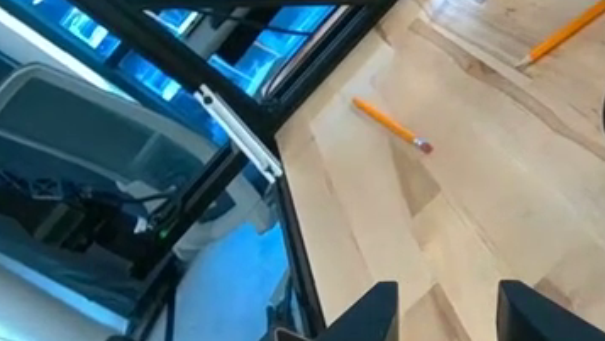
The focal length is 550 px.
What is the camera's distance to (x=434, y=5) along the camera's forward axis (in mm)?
599

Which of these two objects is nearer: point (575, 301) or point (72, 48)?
point (575, 301)

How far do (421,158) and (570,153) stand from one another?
0.144 metres

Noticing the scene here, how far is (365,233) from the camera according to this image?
17.58 inches

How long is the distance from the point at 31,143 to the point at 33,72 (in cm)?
37.1

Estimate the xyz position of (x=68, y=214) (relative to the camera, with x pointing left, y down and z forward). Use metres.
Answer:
(0.296, 0.059, 0.769)

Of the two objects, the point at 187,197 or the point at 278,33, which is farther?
the point at 278,33

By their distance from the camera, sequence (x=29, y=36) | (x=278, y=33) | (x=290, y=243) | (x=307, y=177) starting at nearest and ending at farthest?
1. (x=290, y=243)
2. (x=307, y=177)
3. (x=278, y=33)
4. (x=29, y=36)

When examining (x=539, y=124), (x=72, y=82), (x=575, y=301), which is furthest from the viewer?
(x=72, y=82)

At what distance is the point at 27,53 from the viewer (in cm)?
370.1

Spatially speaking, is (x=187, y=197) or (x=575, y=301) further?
(x=187, y=197)

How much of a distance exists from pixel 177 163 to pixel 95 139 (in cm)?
23.6

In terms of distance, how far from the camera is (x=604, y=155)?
297 millimetres

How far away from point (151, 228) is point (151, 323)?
260.6 cm

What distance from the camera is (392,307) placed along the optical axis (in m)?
0.088

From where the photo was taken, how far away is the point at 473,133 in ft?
1.349

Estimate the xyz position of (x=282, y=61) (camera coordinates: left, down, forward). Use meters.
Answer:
(0.024, -0.156, 0.824)

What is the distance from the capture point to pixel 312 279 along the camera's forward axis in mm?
467

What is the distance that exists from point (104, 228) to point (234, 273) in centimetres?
199.4

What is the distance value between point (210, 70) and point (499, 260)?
19.47 inches

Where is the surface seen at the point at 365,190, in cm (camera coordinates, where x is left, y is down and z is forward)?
(-5.7, 1.8, 48.5)

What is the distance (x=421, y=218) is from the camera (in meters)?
0.398

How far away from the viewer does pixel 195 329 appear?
272.3 centimetres
